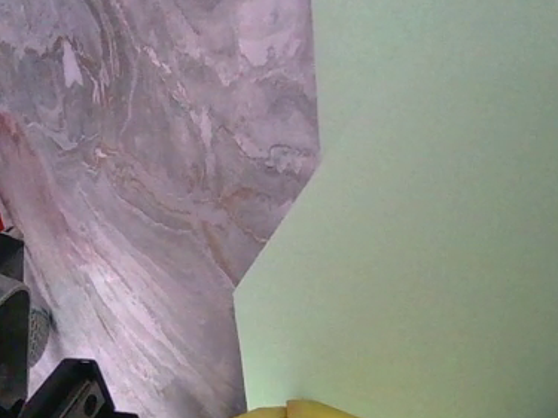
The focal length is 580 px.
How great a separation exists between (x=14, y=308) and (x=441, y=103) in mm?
82

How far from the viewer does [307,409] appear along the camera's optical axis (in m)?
0.086

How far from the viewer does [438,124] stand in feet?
0.248

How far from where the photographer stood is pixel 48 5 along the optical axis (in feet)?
0.756

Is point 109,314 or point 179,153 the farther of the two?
point 109,314

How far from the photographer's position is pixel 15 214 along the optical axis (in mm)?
388

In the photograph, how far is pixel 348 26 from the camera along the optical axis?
95 millimetres

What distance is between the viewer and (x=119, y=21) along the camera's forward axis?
175mm

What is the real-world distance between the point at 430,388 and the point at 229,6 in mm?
88

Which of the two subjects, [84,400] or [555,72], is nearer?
[555,72]

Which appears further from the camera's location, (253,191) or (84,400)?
(84,400)

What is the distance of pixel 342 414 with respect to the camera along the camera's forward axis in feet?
0.277

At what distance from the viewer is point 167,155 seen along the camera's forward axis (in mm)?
167

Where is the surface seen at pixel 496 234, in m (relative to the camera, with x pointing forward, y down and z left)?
(0.072, 0.003, -0.027)

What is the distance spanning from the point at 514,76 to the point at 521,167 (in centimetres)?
1.1

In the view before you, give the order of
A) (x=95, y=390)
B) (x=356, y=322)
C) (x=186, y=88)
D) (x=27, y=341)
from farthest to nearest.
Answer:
1. (x=95, y=390)
2. (x=186, y=88)
3. (x=27, y=341)
4. (x=356, y=322)

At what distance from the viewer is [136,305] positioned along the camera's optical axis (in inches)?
8.61

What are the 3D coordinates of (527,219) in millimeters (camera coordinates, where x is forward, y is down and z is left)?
(70, 1, -30)

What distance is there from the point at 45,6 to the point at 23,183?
0.458ft

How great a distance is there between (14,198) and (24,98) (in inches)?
4.11

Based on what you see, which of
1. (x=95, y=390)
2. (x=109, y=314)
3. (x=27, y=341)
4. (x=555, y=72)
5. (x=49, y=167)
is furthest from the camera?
(x=49, y=167)

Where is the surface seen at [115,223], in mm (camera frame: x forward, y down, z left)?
(218, 6, 61)

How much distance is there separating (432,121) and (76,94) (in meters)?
0.180
